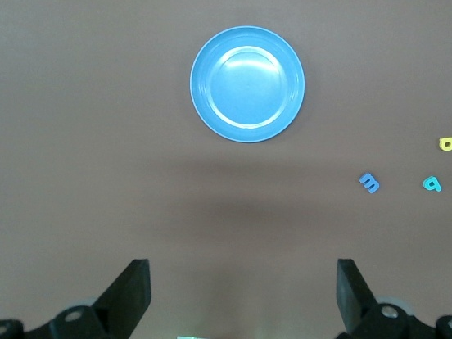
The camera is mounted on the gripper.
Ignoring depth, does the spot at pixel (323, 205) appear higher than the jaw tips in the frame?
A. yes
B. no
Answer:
A
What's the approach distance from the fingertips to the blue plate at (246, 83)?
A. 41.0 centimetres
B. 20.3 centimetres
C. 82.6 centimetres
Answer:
A
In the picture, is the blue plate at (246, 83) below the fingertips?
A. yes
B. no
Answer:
B
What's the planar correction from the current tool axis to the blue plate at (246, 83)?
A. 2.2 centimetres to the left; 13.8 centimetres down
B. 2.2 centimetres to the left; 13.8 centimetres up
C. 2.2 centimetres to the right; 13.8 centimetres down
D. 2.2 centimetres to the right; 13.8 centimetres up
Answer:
B
